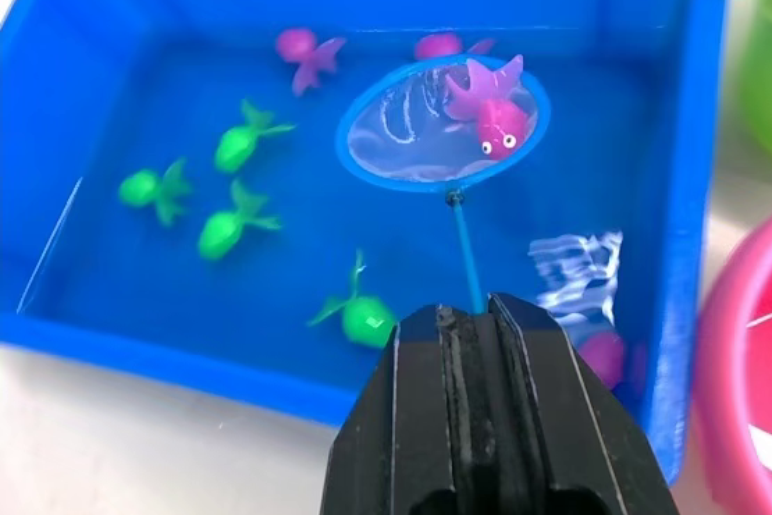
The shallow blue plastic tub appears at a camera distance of 285 millimeters.
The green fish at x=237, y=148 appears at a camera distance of 251 millimeters.
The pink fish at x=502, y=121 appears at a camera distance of 193 millimeters.
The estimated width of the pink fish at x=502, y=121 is 17 millimeters.
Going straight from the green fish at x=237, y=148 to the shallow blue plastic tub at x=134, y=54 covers 96 millimeters.
